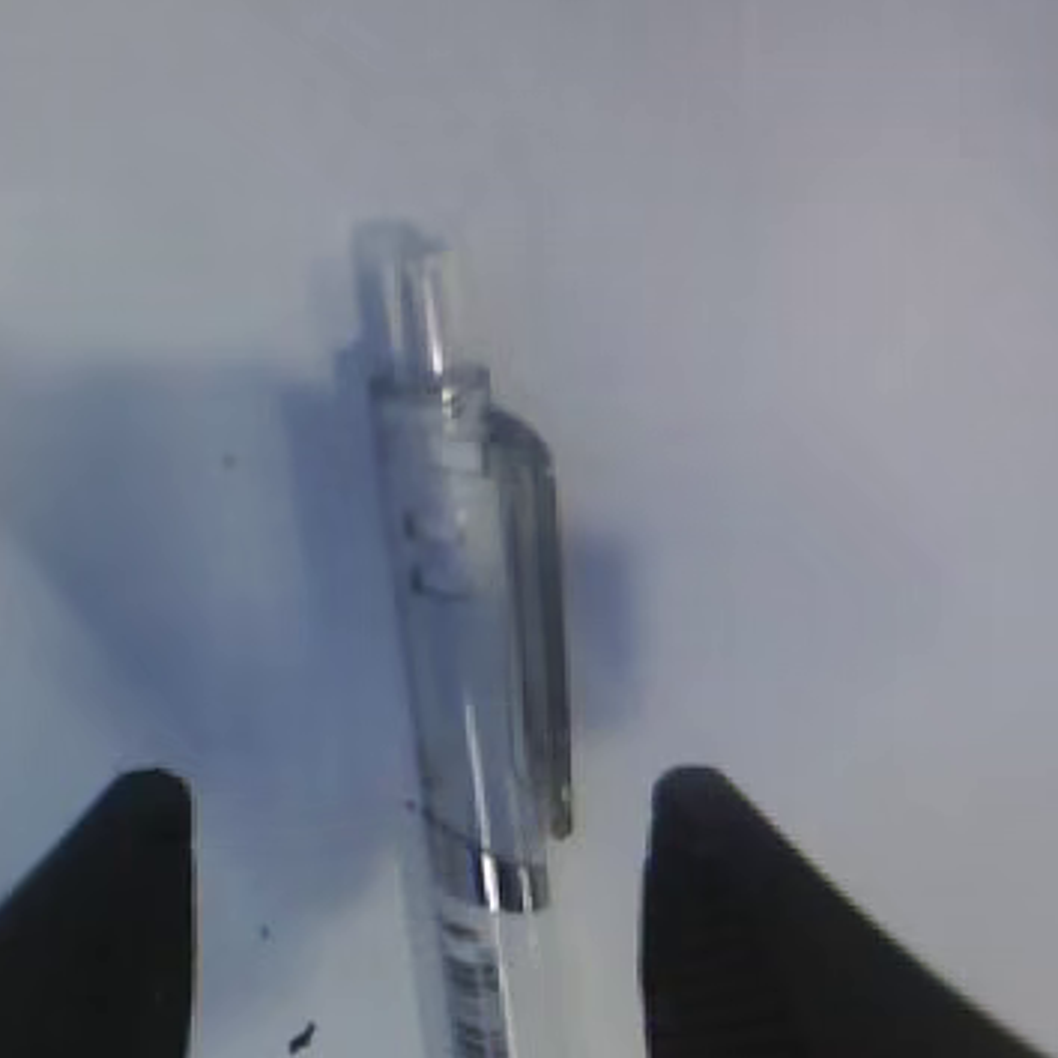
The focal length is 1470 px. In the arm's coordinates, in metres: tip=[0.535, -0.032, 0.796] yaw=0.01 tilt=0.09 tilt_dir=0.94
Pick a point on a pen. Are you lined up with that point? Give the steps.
Pen: pixel (464, 470)
Spot straight below the gripper: (414, 790)
Offset right in the picture ≈ 0.003 m
Offset up in the picture ≈ 0.030 m
Picture right, in the arm's axes = (cos(yaw), sin(yaw)) = (cos(0.01), sin(0.01)) = (1.000, 0.010)
Picture up, in the arm's axes = (-sin(yaw), cos(yaw)) = (-0.010, 1.000)
Move = offset right · picture right + offset up · picture up = 0.003 · (1.000, 0.010) + 0.030 · (-0.010, 1.000) = (0.003, 0.030) m
Goal = tip + move = (0.535, -0.032) + (0.003, 0.030) = (0.538, -0.002) m
Length of the move = √(0.003² + 0.030²) = 0.030 m
Lined up (within 0.02 m)? 0.030 ≥ 0.02, so no
